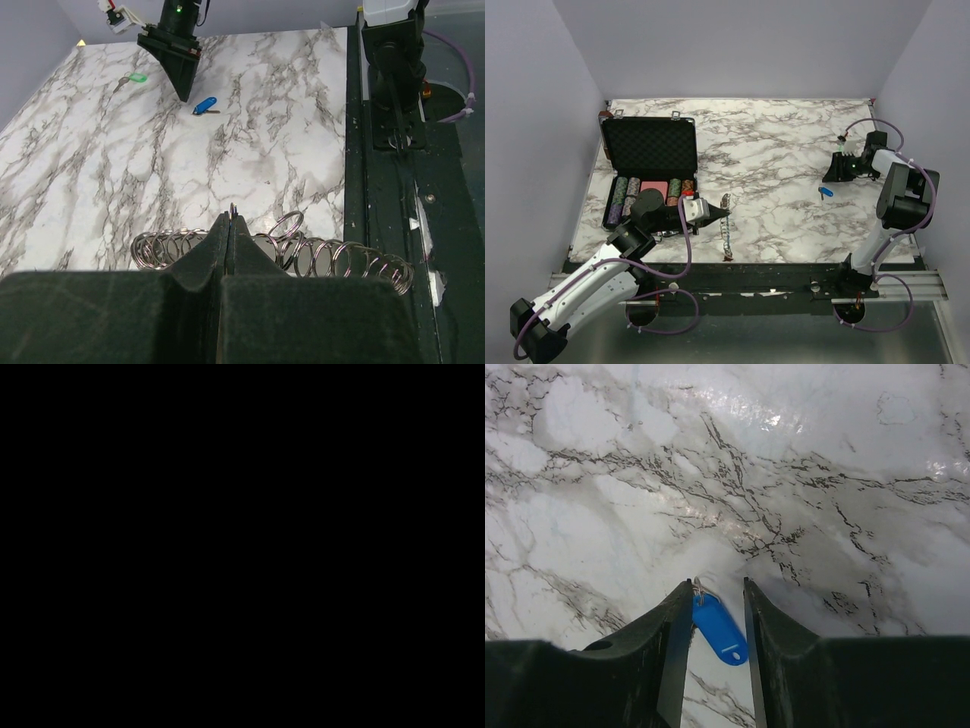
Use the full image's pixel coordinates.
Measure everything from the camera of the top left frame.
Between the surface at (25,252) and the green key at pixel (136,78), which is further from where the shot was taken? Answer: the green key at pixel (136,78)
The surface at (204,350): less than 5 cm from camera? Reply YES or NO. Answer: NO
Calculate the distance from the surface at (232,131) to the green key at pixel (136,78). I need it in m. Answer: 0.301 m
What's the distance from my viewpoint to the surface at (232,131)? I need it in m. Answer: 0.512 m
